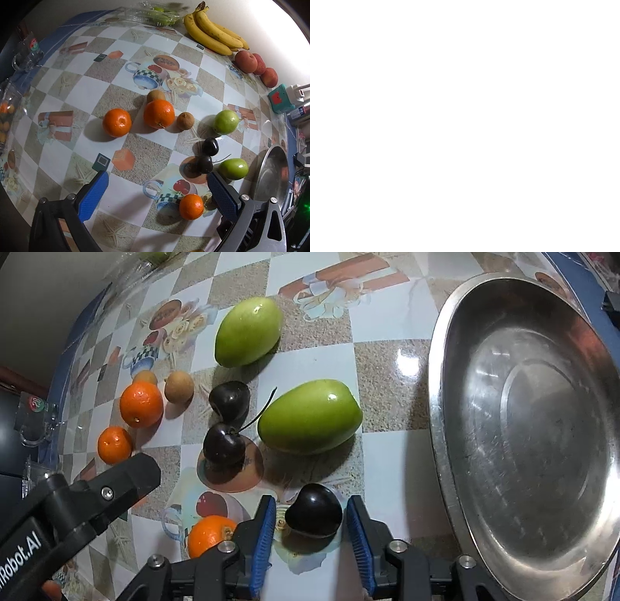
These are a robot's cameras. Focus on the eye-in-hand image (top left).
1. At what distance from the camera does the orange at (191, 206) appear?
Roughly 12 cm from the viewpoint.
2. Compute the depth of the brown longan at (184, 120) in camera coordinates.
Looks like 16 cm.
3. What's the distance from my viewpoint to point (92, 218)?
13 cm, roughly.
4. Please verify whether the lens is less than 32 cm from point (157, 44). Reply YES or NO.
YES.
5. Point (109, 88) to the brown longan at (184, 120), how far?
~13 cm
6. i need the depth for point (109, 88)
Depth: 17 cm.
